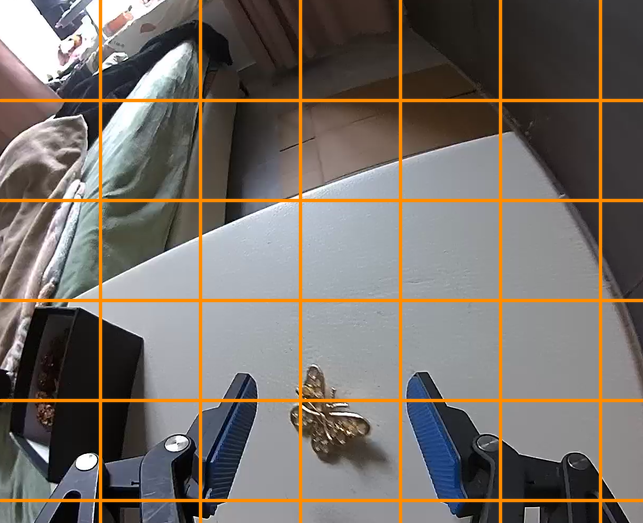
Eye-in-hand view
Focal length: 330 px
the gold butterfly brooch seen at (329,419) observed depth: 13.0 centimeters
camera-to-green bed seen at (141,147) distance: 52.4 centimeters
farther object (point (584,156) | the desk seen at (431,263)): point (584,156)
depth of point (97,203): 41.1 centimeters
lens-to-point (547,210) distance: 14.0 centimeters
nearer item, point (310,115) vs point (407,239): point (407,239)
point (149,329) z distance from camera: 20.9 centimeters
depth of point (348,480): 11.8 centimeters
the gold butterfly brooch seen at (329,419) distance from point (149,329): 15.3 centimeters
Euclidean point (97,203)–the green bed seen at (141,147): 17.0 centimeters
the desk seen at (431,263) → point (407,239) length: 1.9 centimeters
